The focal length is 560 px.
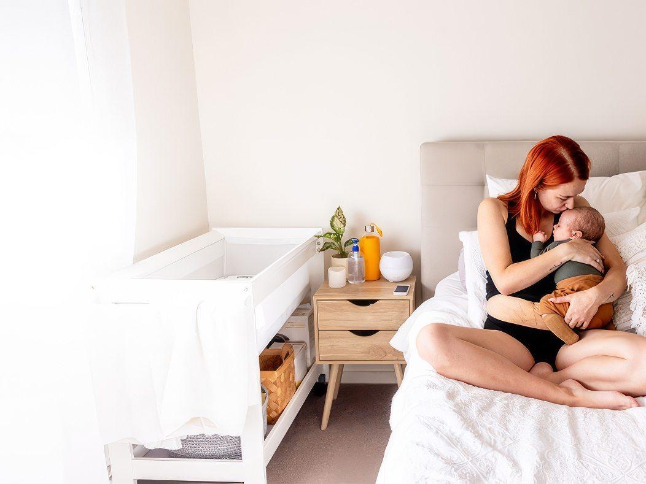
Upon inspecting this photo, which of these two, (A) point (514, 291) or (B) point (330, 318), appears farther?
(B) point (330, 318)

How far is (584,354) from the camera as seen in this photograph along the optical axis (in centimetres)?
166

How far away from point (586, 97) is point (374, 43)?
3.26 feet

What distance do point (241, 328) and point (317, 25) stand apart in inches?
63.8

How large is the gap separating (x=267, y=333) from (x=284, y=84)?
1.32 meters

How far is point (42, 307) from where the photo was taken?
152 cm

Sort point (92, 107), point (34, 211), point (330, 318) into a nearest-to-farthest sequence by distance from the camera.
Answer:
point (34, 211) < point (92, 107) < point (330, 318)

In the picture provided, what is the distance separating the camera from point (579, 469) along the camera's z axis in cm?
114

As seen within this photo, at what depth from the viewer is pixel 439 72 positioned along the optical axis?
259 centimetres

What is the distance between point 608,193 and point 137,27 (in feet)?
6.63

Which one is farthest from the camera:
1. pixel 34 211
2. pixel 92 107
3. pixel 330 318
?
pixel 330 318

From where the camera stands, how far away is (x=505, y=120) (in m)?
2.57

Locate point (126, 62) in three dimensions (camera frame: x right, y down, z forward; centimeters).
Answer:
(-69, -64, 199)

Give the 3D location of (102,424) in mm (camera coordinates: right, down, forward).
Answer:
(-682, 564, 1740)

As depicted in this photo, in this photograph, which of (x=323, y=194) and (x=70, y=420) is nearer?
(x=70, y=420)

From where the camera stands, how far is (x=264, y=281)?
1.92 meters

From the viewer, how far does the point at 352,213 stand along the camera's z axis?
2781 millimetres

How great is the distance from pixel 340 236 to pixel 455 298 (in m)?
0.67

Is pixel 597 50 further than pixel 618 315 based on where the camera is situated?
Yes

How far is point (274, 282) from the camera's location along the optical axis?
2043 millimetres

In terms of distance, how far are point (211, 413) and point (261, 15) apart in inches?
73.9

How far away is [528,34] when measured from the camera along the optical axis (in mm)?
2498

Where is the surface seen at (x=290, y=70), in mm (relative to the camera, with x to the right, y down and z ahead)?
(-158, -831, 2703)
